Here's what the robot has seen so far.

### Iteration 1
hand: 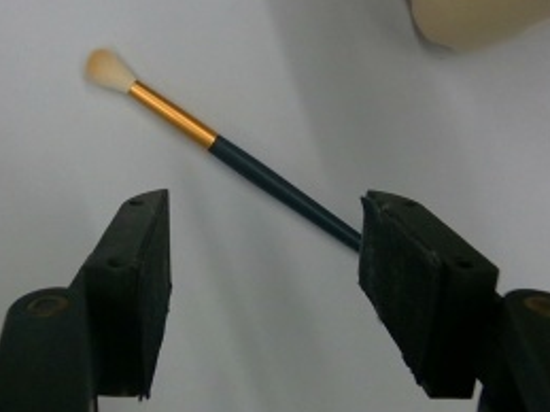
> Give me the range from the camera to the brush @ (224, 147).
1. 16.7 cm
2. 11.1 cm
1.

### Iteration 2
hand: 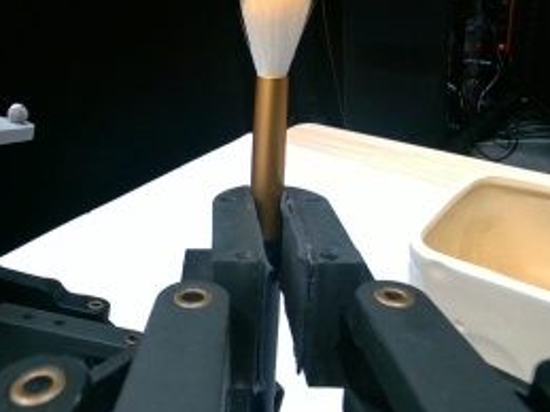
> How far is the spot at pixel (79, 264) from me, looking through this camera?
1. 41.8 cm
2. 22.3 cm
1.
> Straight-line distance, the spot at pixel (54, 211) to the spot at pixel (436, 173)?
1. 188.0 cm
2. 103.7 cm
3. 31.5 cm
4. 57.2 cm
2.
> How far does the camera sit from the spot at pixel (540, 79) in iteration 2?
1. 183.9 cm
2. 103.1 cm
1.

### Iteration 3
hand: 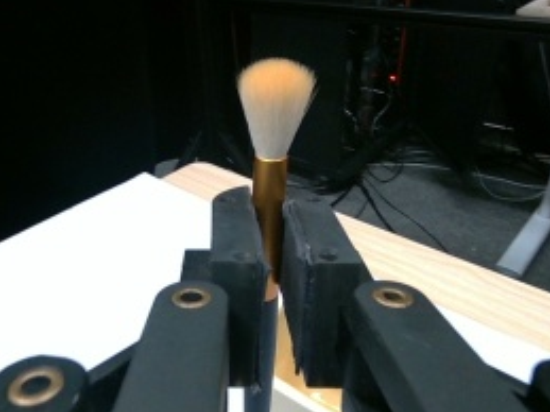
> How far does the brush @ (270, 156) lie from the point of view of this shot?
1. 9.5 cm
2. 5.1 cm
1.
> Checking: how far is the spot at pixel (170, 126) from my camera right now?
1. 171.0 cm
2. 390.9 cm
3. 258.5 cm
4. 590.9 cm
1.
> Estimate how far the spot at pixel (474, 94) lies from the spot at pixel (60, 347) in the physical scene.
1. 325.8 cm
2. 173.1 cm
2.
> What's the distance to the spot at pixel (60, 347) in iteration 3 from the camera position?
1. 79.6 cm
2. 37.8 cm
2.
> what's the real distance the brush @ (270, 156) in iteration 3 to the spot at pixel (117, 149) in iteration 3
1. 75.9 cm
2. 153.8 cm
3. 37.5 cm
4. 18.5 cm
2.

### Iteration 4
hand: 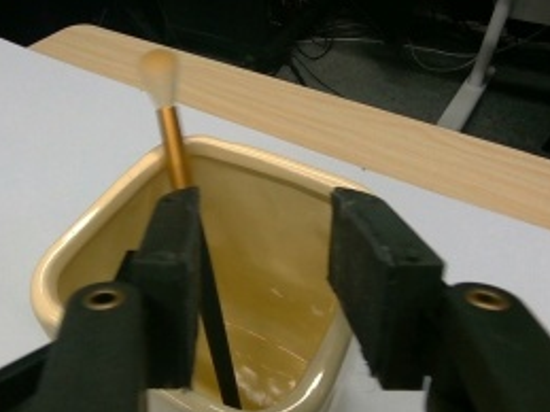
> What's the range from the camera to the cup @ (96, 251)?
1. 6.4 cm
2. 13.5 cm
2.
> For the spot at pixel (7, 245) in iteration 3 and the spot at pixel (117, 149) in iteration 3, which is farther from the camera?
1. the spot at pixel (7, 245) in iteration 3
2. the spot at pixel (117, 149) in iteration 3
2.
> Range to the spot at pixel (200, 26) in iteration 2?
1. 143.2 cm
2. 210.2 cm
1.
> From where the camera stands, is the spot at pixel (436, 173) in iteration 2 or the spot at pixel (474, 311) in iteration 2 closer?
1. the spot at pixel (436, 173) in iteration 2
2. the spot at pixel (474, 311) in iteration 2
2.
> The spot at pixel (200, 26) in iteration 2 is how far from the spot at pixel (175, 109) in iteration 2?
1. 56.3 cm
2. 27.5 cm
2.
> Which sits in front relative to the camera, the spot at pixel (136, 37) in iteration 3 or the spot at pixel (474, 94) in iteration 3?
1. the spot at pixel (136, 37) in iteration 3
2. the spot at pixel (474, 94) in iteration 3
1.
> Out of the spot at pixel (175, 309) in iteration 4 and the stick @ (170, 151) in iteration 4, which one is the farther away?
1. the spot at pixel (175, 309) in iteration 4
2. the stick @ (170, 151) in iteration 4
2.
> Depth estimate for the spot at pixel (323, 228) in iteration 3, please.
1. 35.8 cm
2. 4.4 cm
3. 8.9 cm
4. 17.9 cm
3.
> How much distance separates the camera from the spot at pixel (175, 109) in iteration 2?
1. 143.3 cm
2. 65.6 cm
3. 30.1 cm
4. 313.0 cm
1.
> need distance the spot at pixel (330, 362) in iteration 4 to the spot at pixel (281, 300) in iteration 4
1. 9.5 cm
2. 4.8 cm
1.
